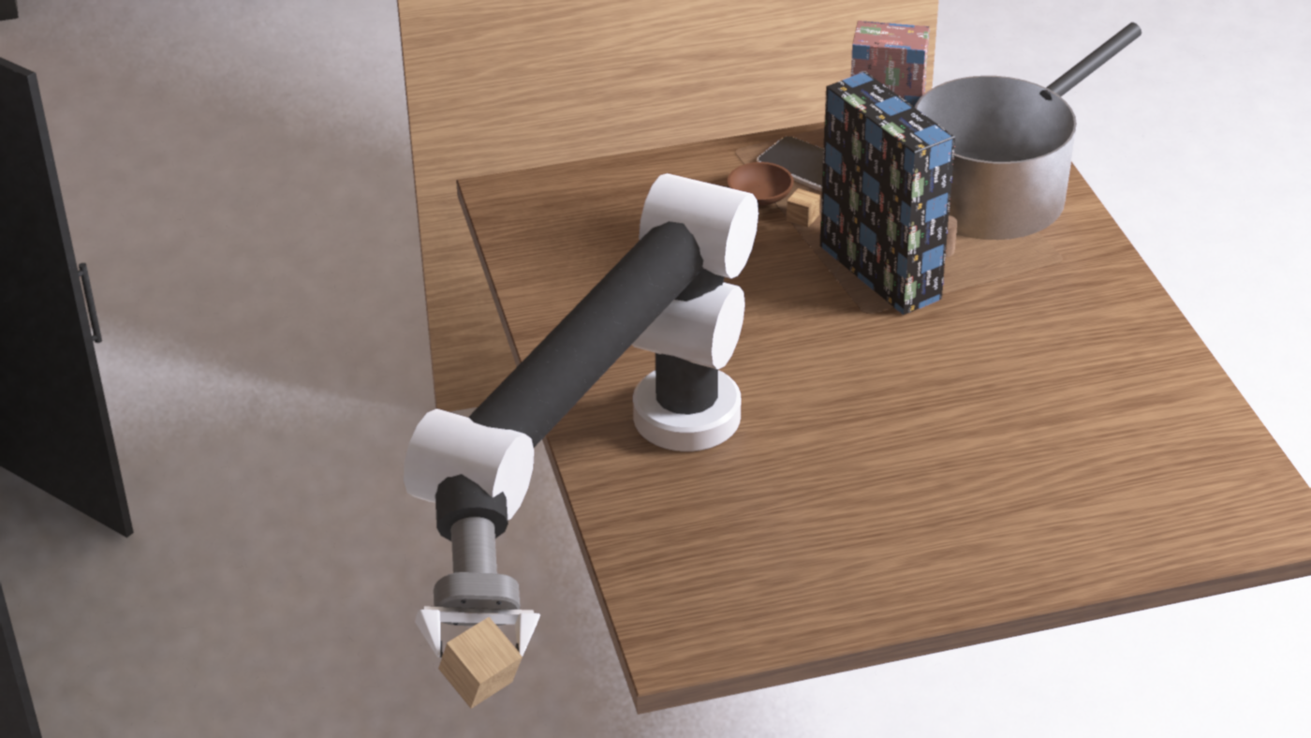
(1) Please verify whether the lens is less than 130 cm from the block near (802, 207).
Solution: no
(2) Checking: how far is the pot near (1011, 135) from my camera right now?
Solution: 295 cm
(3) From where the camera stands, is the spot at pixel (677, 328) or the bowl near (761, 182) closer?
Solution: the spot at pixel (677, 328)
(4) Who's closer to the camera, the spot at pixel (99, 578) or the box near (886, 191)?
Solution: the box near (886, 191)
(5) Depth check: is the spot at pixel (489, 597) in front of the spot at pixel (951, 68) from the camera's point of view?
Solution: yes
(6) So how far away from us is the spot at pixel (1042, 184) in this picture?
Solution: 279 cm
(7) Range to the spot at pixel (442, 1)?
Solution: 317 cm
